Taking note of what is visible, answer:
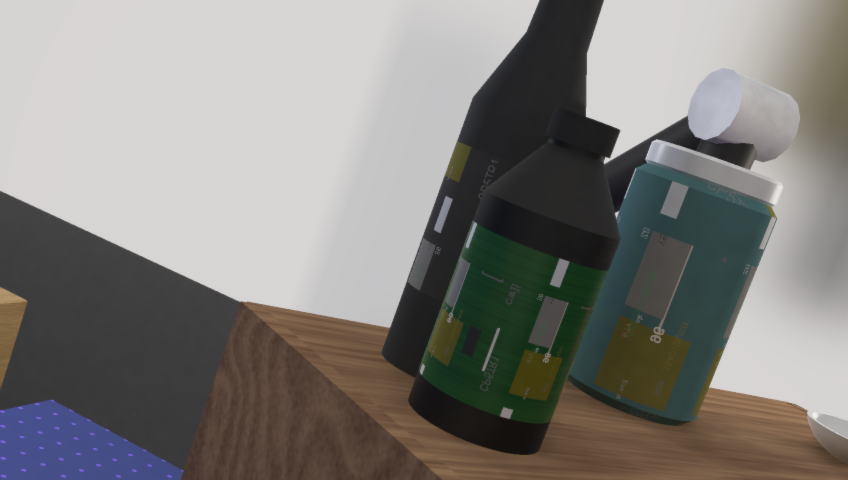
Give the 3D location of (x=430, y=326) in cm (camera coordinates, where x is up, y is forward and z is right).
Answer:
(-4.2, 50.6, 0.3)

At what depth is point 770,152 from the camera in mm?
1010

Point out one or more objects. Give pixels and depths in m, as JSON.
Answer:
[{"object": "jar", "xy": [674, 283], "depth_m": 0.578}]

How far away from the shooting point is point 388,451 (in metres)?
0.41

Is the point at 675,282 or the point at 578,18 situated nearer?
the point at 578,18

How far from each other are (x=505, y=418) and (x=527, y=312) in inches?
1.83

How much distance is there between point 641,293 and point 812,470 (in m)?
0.16

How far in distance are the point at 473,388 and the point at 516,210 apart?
77 mm

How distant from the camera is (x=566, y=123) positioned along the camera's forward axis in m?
0.44

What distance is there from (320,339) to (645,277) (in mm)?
191

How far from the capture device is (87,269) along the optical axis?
5.32 meters

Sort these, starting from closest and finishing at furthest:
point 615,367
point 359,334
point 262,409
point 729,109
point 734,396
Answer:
point 262,409
point 359,334
point 615,367
point 734,396
point 729,109

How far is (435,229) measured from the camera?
511mm

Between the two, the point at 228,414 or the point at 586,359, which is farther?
the point at 586,359

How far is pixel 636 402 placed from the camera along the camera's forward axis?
58.7cm

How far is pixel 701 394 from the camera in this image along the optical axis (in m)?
0.60

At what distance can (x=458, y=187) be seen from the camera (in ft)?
1.65

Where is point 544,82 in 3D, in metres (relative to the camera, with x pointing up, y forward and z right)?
(0.075, 0.493, 0.057)
